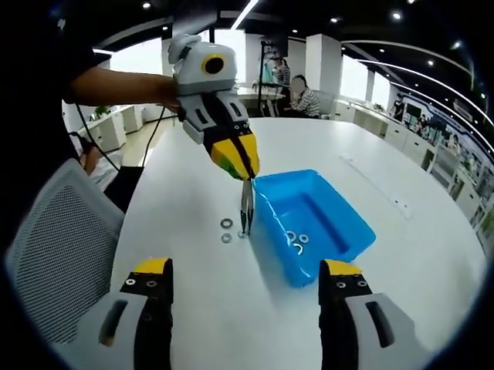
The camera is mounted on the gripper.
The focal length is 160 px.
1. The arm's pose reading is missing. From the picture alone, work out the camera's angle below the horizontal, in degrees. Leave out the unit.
37
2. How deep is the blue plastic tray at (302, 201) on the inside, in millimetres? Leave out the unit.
50
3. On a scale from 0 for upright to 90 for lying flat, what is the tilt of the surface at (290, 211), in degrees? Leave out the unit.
89
